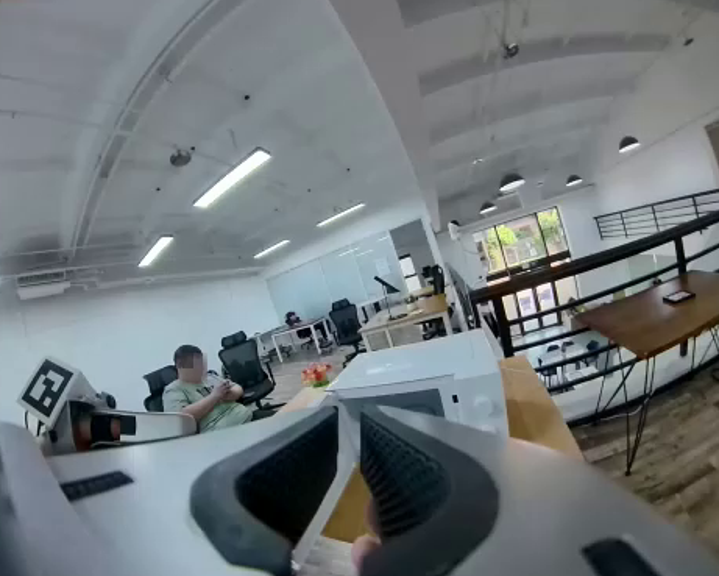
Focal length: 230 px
(1) In terms of distance to the camera, which is greater: point (147, 269) or the microwave at pixel (421, 375)?
Solution: Point (147, 269).
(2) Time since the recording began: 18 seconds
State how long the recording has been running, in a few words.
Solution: 18 seconds
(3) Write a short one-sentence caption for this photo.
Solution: A gripper's view of a bright, open office with a railing overlooking a lower floor.
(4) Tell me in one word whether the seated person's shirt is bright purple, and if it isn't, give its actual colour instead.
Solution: Green
(5) Check whether point (253, 250) lies at a greater depth than point (237, 355).
Solution: Yep.
(6) Checking: how far is point (225, 166) from my camera right now?
Solution: 2.98 m.
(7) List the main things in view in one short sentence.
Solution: In view are a seated person, office chairs, desks, a white microwave, a black railing, a wooden table and ceiling lights.
